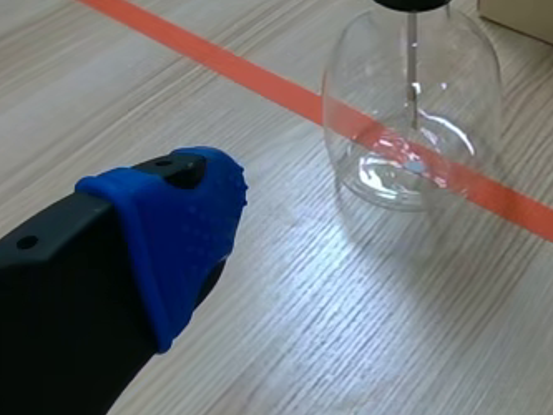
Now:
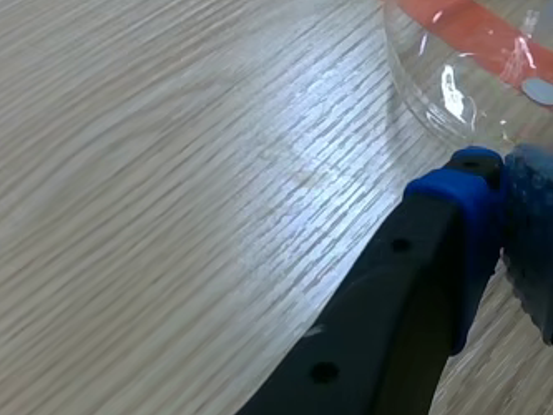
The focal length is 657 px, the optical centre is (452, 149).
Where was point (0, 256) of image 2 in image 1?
hidden
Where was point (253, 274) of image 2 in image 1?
[272, 268]
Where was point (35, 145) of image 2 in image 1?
hidden
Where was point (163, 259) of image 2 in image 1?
[228, 267]
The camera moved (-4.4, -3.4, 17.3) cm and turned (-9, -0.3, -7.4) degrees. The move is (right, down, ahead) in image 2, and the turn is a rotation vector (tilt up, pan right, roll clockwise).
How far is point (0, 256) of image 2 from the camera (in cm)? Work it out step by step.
Same point in image 1: hidden, so can't triangulate
Depth ≈ 15.3 cm
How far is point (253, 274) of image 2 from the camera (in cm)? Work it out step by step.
Same point in image 1: (272, 268)
Lens distortion: small
With the camera's turn undone = (272, 268) rotated by (9, 0.3, 7.4) degrees = (271, 140)
Shift in y = 140 − 274 = -134 px
Pixels from centre = 140 − 149 = -9 px
Depth = (focal length × move down − pixels from centre × move ahead) / shift = (657 × (-3.4) − (-9) × 17.3) / (-134) = (-2233.8 − (-155.7)) / (-134) = -2078.1 / (-134) = 15.5 cm
